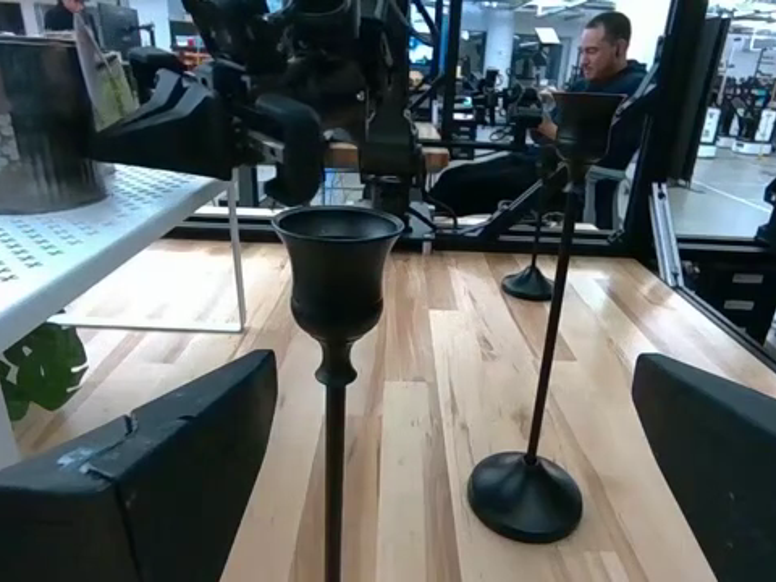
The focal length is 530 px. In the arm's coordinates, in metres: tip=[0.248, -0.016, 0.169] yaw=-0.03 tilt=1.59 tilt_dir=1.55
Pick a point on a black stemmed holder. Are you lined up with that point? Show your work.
Black stemmed holder: at (522, 490)
Spot straight below the gripper: below the image
Error right in the image ≈ 0.061 m
Error up in the image ≈ 0.155 m
Image right, in the arm's axes = (cos(yaw), sin(yaw)) = (cos(-0.03), sin(-0.03)) = (1.000, -0.030)
Image up, in the arm's axes = (-sin(yaw), cos(yaw)) = (0.030, 1.000)
Move = error right * image right + error up * image up = 0.061 * (1.000, -0.030) + 0.155 * (0.030, 1.000) = (0.066, 0.153) m
Target = tip + move = (0.248, -0.016) + (0.066, 0.153) = (0.314, 0.137) m
Length of the move = sqrt(0.066^2 + 0.153^2) = 0.167 m
Lined up (within 0.02 m)? 0.167 >= 0.02, so no
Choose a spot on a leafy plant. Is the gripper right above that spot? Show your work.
Leafy plant: at (41, 366)
Spot straight below the gripper: below the image
Error right in the image ≈ -0.230 m
Error up in the image ≈ 0.182 m
Image right, in the arm's axes = (cos(yaw), sin(yaw)) = (cos(-0.03), sin(-0.03)) = (1.000, -0.030)
Image up, in the arm's axes = (-sin(yaw), cos(yaw)) = (0.030, 1.000)
Move = error right * image right + error up * image up = -0.230 * (1.000, -0.030) + 0.182 * (0.030, 1.000) = (-0.225, 0.189) m
Target = tip + move = (0.248, -0.016) + (-0.225, 0.189) = (0.023, 0.173) m
Length of the move = sqrt((-0.225)^2 + 0.189^2) = 0.294 m
Lined up (within 0.02 m)? 0.294 >= 0.02, so no
